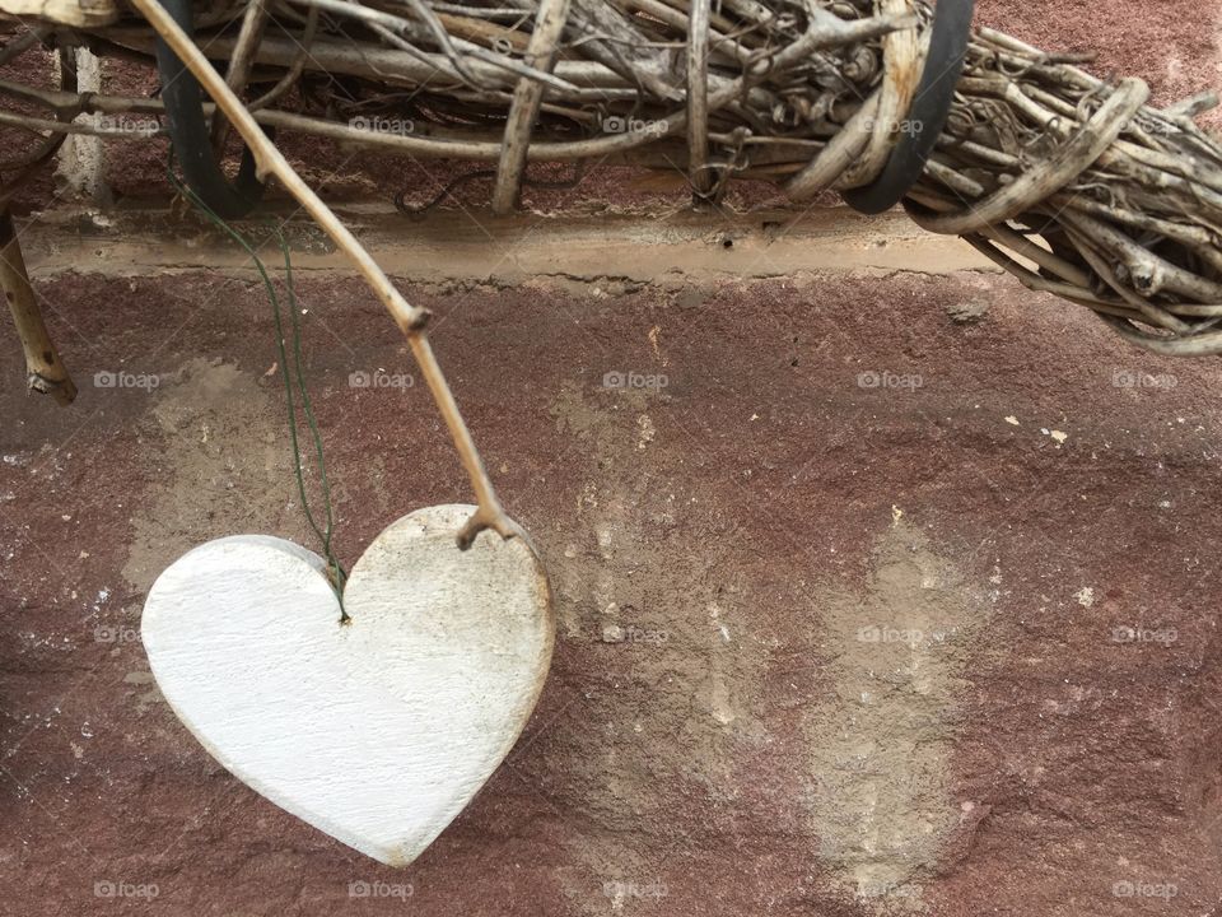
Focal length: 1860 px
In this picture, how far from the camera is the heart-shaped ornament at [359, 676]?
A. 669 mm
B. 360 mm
B
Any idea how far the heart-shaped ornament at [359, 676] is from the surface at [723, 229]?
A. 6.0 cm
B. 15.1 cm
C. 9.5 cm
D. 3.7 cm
B
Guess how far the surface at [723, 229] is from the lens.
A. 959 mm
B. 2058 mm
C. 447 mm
C
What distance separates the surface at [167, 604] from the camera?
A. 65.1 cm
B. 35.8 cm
B
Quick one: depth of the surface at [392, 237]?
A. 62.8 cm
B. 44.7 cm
B
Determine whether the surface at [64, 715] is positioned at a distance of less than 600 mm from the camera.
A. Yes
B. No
A
